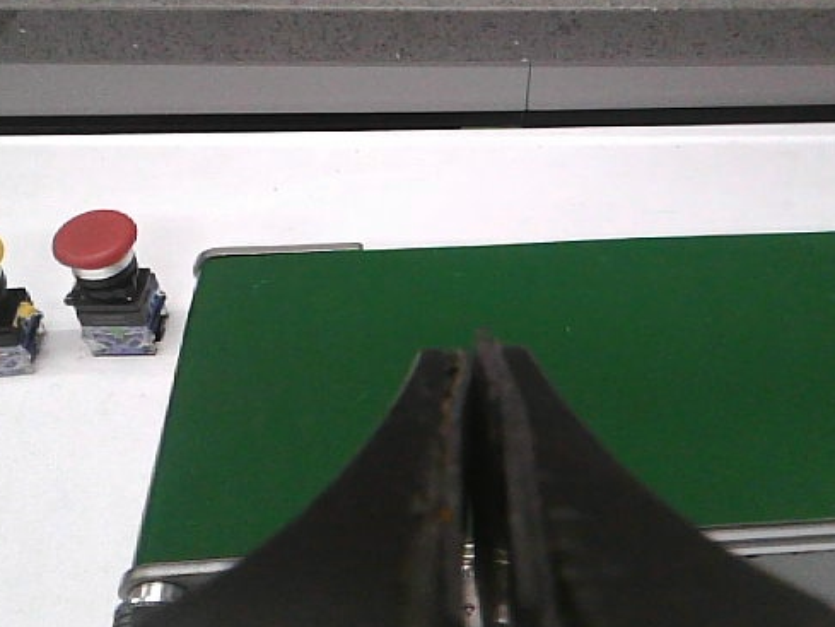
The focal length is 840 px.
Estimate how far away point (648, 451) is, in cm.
32.9
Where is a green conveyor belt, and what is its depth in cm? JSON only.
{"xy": [817, 376], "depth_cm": 35.7}
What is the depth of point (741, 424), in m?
0.339
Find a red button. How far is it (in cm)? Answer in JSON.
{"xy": [96, 240], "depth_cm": 40.5}
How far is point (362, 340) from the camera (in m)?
0.369
